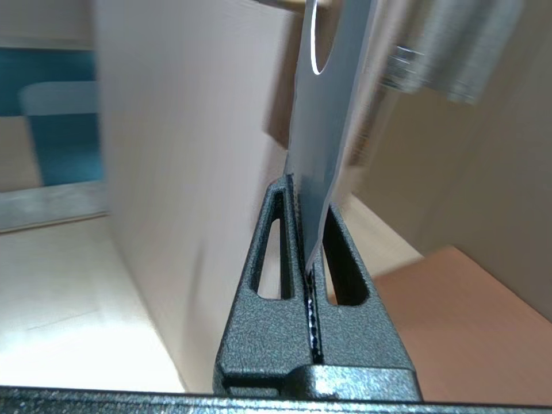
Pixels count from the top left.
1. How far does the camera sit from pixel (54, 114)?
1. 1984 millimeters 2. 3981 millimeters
1
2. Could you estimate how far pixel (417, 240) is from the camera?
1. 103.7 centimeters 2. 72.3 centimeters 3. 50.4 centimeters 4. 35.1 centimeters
1
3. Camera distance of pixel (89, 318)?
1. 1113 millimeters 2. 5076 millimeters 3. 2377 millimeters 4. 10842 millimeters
1
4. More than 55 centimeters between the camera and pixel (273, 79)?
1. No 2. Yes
1
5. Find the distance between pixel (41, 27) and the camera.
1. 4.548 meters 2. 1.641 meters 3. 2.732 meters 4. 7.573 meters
3
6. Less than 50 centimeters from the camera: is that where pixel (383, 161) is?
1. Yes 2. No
2
